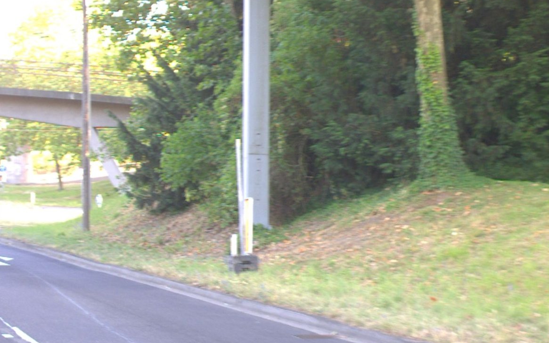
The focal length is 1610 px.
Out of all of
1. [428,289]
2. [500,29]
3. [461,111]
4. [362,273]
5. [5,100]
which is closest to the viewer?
[428,289]

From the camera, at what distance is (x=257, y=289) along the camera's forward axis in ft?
73.7

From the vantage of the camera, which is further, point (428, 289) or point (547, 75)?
point (547, 75)

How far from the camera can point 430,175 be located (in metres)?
30.8

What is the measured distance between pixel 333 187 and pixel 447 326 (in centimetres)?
1841

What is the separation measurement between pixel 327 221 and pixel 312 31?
428cm

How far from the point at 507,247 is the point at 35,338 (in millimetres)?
8105

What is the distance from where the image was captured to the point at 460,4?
32082mm

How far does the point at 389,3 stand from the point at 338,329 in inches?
630

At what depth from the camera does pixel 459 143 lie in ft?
95.3

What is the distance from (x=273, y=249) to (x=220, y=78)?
1209 centimetres

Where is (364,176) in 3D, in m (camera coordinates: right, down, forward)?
(1.87, 0.11, 33.54)

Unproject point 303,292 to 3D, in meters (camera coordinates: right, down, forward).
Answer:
(0.39, 1.60, 21.51)

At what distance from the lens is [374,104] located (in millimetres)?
35057

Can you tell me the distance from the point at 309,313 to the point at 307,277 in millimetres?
4571

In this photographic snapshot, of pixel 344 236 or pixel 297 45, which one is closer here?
pixel 344 236

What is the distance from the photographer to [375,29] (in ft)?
103

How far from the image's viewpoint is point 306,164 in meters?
33.8

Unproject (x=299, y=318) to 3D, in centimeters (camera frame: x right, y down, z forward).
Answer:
(31, 176, 1935)

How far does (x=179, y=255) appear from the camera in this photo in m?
33.6

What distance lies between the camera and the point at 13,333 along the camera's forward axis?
17243 mm

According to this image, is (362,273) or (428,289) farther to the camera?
(362,273)

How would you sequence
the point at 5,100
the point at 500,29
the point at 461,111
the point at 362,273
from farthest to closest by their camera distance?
1. the point at 5,100
2. the point at 500,29
3. the point at 461,111
4. the point at 362,273
